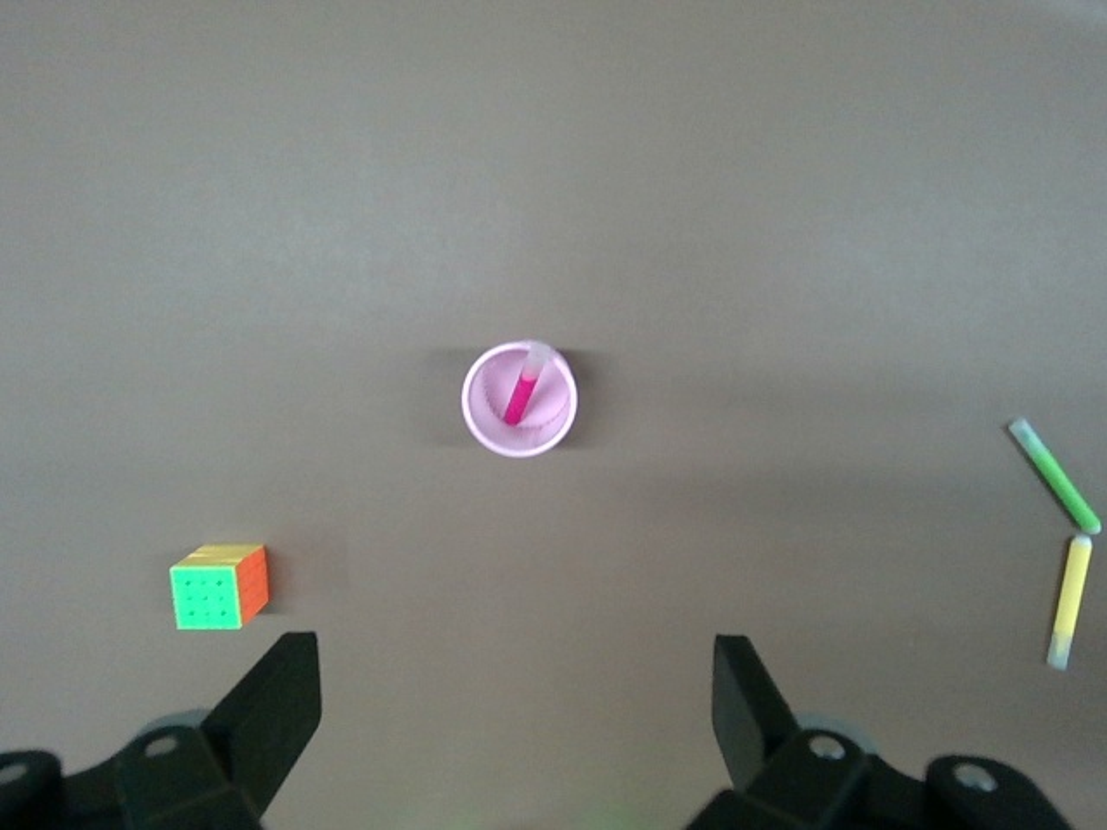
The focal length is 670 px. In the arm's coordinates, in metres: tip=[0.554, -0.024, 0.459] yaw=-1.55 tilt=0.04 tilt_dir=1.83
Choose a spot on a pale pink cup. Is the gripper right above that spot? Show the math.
Pale pink cup: pixel (518, 400)
Going straight down, the gripper lands at: (568, 440)
Offset right in the picture ≈ -0.041 m
Offset up in the picture ≈ 0.042 m
Picture right, in the arm's axes = (cos(yaw), sin(yaw)) = (cos(-1.55), sin(-1.55)) = (0.021, -1.000)
Picture up, in the arm's axes = (-sin(yaw), cos(yaw)) = (1.000, 0.021)
Move = offset right * picture right + offset up * picture up = -0.041 * (0.021, -1.000) + 0.042 * (1.000, 0.021) = (0.041, 0.042) m
Goal = tip + move = (0.554, -0.024) + (0.041, 0.042) = (0.595, 0.018) m
Distance to move = sqrt(0.041^2 + 0.042^2) = 0.059 m
Lined up (within 0.02 m)? 0.059 >= 0.02, so no
